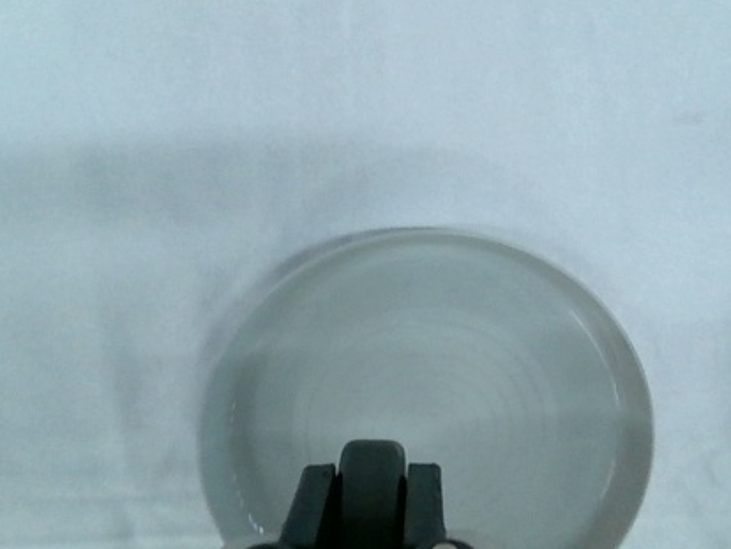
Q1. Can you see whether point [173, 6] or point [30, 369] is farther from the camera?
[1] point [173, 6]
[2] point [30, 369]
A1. [2] point [30, 369]

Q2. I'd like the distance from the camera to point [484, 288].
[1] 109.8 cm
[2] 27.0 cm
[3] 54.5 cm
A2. [2] 27.0 cm

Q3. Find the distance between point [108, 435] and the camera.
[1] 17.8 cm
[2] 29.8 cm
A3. [2] 29.8 cm

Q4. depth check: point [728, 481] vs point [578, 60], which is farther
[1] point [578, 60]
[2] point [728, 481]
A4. [2] point [728, 481]

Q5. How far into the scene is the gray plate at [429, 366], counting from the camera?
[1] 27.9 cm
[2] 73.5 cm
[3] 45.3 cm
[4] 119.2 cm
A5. [1] 27.9 cm

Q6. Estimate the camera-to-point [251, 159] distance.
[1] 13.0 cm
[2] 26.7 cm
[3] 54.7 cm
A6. [2] 26.7 cm

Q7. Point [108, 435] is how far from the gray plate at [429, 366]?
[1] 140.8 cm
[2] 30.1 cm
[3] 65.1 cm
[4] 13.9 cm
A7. [4] 13.9 cm

